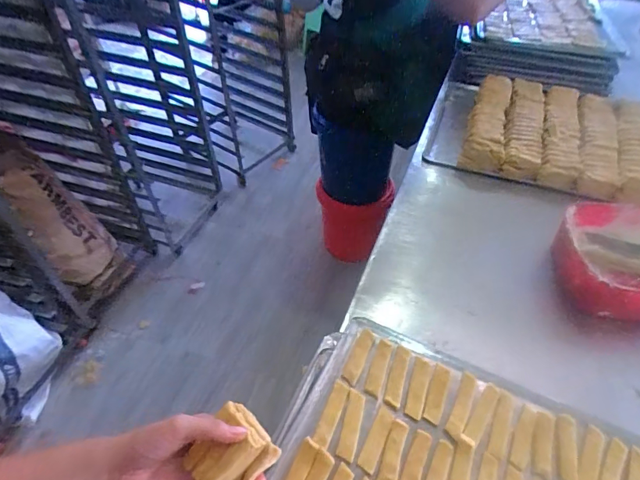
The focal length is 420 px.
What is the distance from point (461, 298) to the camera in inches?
22.19

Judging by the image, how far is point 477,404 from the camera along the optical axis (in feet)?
1.328

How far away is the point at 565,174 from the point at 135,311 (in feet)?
4.724

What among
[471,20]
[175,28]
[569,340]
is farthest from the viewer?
[175,28]

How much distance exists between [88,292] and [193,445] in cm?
126.7

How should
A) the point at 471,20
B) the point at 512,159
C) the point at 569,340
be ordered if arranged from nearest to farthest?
the point at 569,340 < the point at 512,159 < the point at 471,20

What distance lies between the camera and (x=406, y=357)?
17.30 inches

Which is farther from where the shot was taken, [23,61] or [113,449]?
[23,61]

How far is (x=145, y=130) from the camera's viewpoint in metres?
1.743

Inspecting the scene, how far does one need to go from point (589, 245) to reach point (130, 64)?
4.959 feet

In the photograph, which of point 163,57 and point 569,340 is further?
point 163,57

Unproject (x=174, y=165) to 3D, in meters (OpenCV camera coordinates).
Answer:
(-0.618, -0.315, 1.872)

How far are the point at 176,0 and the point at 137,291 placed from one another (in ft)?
3.384

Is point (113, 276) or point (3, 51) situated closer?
point (3, 51)

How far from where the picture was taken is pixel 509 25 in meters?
1.035

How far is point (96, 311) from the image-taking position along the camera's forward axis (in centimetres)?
151.1

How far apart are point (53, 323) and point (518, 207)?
1353 mm

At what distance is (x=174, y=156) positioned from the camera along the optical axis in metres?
1.844

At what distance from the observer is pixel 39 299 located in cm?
127.4

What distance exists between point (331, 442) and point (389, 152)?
3.867 feet

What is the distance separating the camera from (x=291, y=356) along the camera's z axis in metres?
1.578

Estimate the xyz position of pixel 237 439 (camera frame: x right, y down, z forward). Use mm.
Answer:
(-68, 169, 349)

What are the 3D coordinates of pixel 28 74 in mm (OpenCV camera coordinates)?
(-785, -446, 1225)
